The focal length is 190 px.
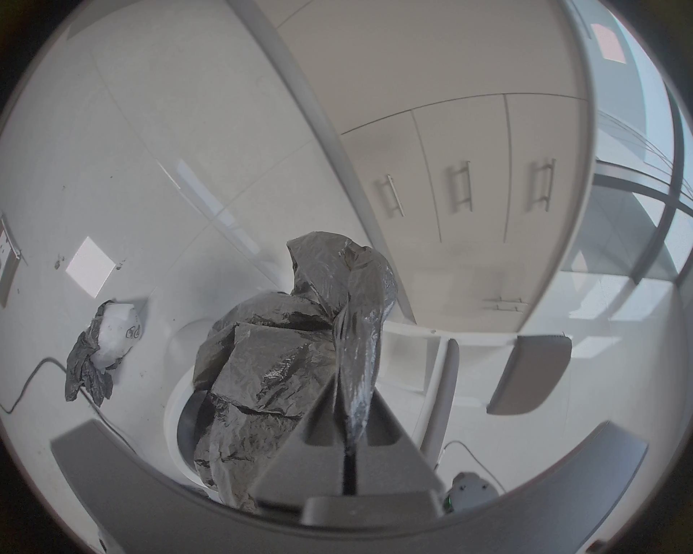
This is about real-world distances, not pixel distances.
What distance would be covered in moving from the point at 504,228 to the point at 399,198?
0.35 meters

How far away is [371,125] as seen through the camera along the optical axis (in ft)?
1.34

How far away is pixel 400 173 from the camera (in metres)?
0.50

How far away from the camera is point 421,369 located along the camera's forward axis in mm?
1071

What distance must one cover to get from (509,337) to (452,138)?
531mm

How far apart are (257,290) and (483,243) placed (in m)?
0.72

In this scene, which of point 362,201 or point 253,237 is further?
point 362,201

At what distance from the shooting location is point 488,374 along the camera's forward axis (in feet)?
2.81

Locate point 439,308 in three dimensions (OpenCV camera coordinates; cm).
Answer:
(53.4, 18.0, 100.4)

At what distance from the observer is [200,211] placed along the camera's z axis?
30.9 centimetres

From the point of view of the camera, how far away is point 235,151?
1.134 feet

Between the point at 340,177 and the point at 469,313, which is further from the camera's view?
the point at 469,313

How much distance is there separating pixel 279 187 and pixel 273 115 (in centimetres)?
22.4

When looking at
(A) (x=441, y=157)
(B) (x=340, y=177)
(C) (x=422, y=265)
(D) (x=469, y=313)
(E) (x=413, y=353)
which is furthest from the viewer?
(E) (x=413, y=353)

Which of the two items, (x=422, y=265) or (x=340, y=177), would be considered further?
(x=422, y=265)

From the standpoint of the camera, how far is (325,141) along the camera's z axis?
1.801 feet

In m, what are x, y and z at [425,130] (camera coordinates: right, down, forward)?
(0.196, -0.365, 0.366)

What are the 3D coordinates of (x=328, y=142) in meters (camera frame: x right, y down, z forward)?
(-0.061, -0.458, 0.547)

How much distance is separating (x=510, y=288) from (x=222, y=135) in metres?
1.10

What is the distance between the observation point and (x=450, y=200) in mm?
493

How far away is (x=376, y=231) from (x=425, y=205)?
0.909 ft

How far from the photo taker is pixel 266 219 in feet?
1.45

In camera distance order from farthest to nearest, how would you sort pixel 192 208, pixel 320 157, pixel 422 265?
pixel 422 265, pixel 320 157, pixel 192 208
